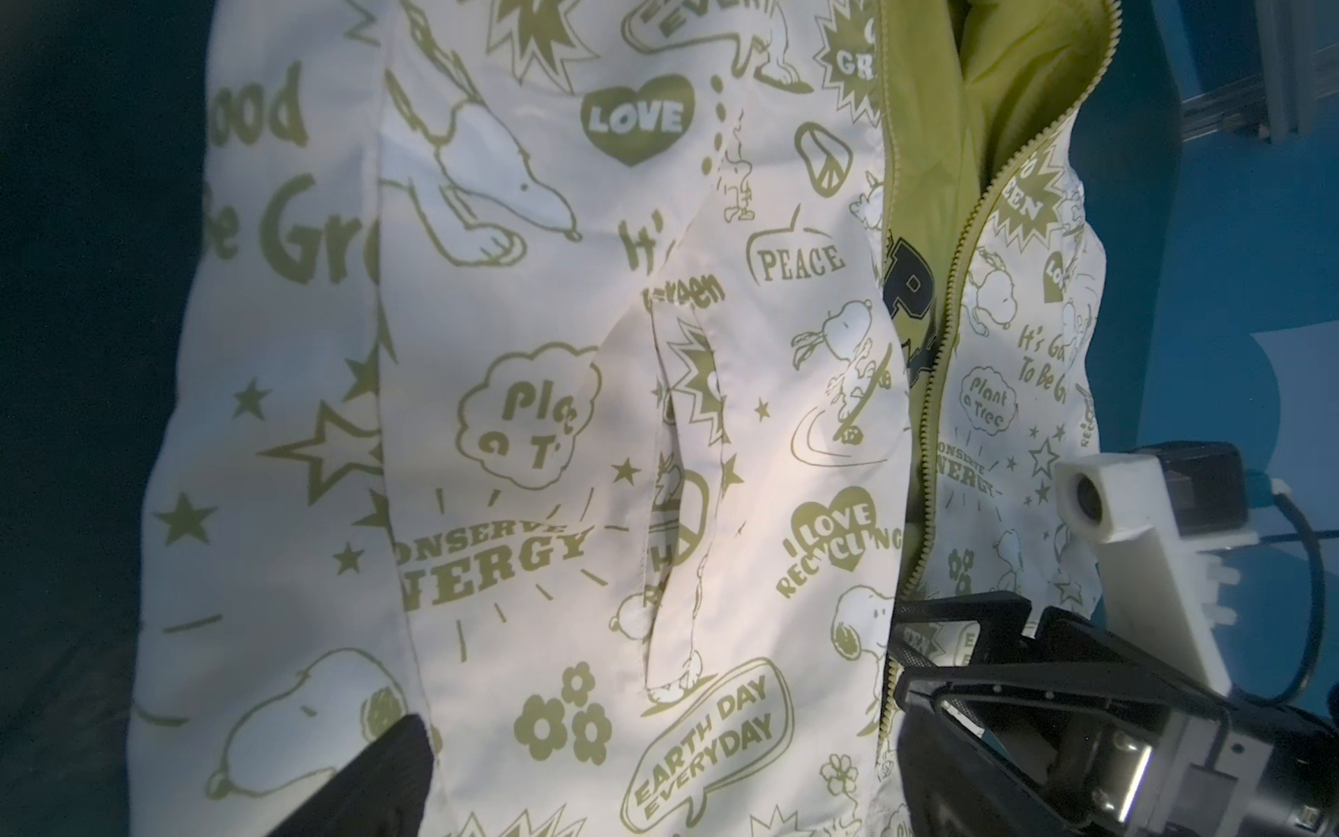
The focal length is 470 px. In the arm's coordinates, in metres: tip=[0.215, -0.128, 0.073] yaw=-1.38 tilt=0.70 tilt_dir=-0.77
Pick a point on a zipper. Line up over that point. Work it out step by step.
Zipper: pixel (1039, 141)
Going straight down, the gripper lands at: (545, 631)
Offset right in the picture ≈ 0.262 m
Offset up in the picture ≈ 0.195 m
Picture right, in the arm's axes = (cos(yaw), sin(yaw)) = (cos(-1.38), sin(-1.38)) = (0.190, -0.982)
Picture up, in the arm's axes = (-sin(yaw), cos(yaw)) = (0.982, 0.190)
Move = offset right · picture right + offset up · picture up = 0.262 · (0.190, -0.982) + 0.195 · (0.982, 0.190) = (0.241, -0.220) m
New position = tip + move = (0.215, -0.128) + (0.241, -0.220) = (0.456, -0.348) m
Distance to move = √(0.241² + (-0.220)²) = 0.326 m
Lined up already (within 0.02 m)? 0.326 ≥ 0.02, so no
